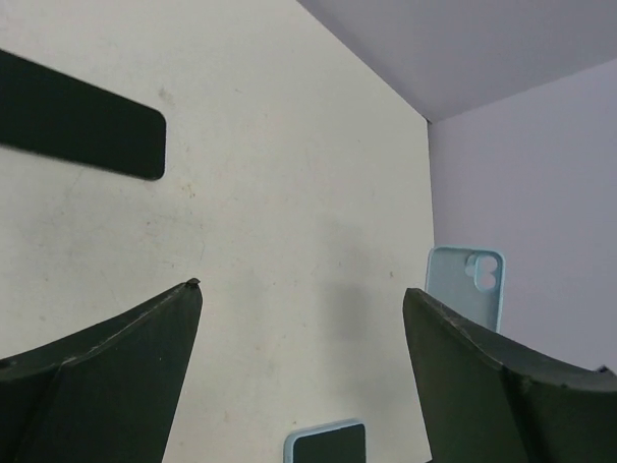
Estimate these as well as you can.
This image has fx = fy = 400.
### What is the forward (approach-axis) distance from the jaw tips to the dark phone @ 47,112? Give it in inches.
7.9in

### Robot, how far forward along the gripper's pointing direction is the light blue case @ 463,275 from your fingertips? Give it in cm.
16.0cm

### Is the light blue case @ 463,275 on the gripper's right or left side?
right

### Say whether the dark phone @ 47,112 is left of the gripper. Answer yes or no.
yes

